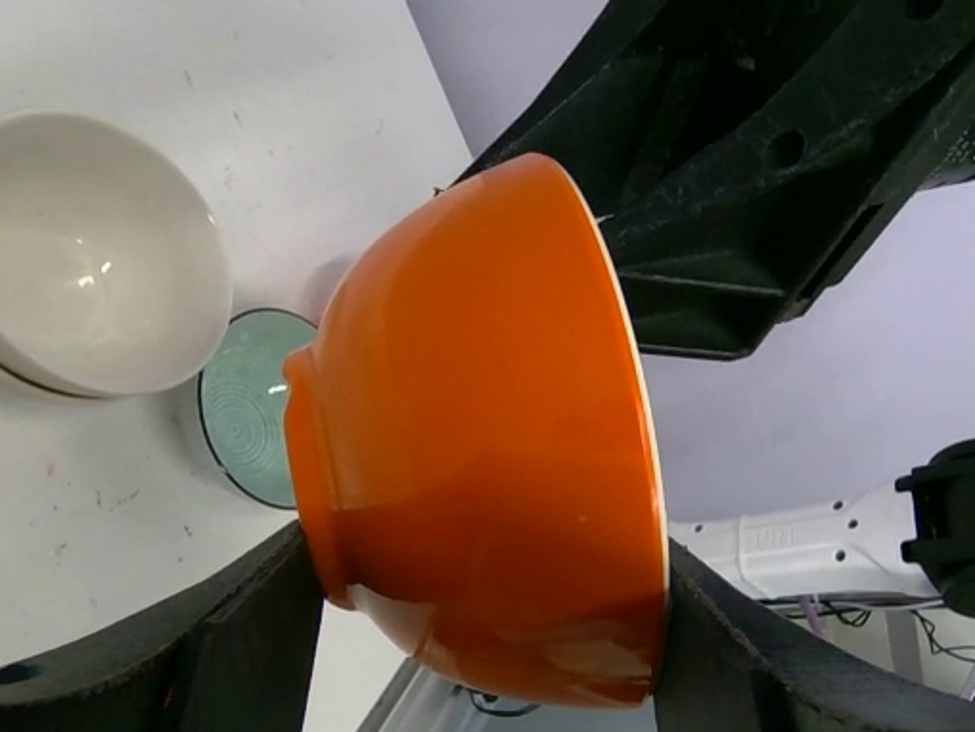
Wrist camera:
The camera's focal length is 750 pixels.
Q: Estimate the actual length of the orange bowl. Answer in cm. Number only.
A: 9.0
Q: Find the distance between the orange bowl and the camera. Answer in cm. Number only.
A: 11.1
